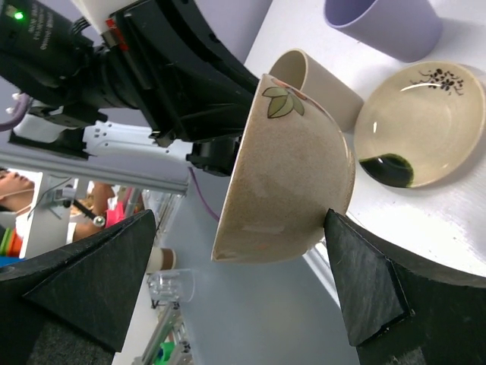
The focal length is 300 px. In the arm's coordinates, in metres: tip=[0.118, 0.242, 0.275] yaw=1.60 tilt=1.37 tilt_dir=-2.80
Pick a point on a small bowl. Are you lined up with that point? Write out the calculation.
Small bowl: pixel (294, 171)
Going straight down, the gripper lands at: (472, 249)
Error right in the image: about 0.034 m, after correcting for the viewing angle (in raw pixels, the point is left of the landing spot)
Error up in the image: about 0.016 m
Image right, in the arm's axes = (cos(yaw), sin(yaw)) = (cos(1.60), sin(1.60)) = (-0.029, 1.000)
Image up, in the arm's axes = (-sin(yaw), cos(yaw)) = (-1.000, -0.029)
Move = error right * image right + error up * image up = 0.034 * (-0.029, 1.000) + 0.016 * (-1.000, -0.029) = (-0.017, 0.034) m
New position = tip + move = (0.118, 0.242) + (-0.017, 0.034) = (0.101, 0.276) m
Distance to move = sqrt((-0.017)^2 + 0.034^2) = 0.038 m
Lined up (within 0.02 m)? 0.038 >= 0.02, so no
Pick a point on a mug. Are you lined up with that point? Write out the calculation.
Mug: pixel (296, 68)
Going straight down, the gripper lands at: (472, 249)
Error right in the image: about -0.116 m
Error up in the image: about 0.241 m
Image right, in the arm's axes = (cos(yaw), sin(yaw)) = (cos(1.60), sin(1.60)) = (-0.029, 1.000)
Image up, in the arm's axes = (-sin(yaw), cos(yaw)) = (-1.000, -0.029)
Move = error right * image right + error up * image up = -0.116 * (-0.029, 1.000) + 0.241 * (-1.000, -0.029) = (-0.238, -0.123) m
New position = tip + move = (0.118, 0.242) + (-0.238, -0.123) = (-0.120, 0.119) m
Distance to move = sqrt((-0.238)^2 + (-0.123)^2) = 0.268 m
Lined up (within 0.02 m)? 0.268 >= 0.02, so no
